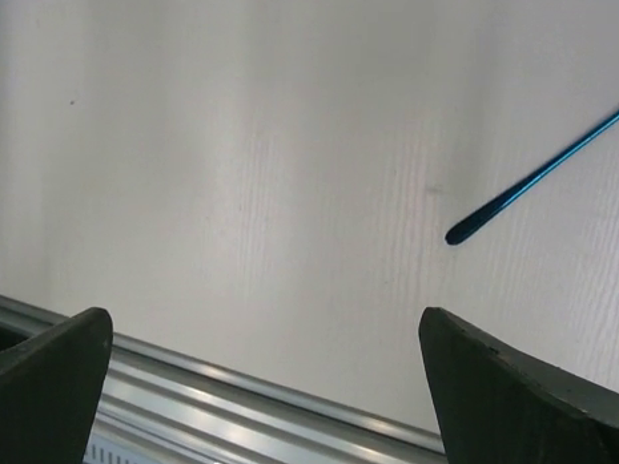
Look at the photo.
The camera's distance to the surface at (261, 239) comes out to forty centimetres.
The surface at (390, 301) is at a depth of thirty-seven centimetres.
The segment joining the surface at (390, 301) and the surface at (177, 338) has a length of twenty centimetres.
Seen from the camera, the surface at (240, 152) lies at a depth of thirty-nine centimetres.
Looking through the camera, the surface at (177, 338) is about forty-five centimetres away.
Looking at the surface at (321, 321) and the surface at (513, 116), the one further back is the surface at (321, 321).
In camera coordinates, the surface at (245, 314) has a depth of forty-two centimetres.
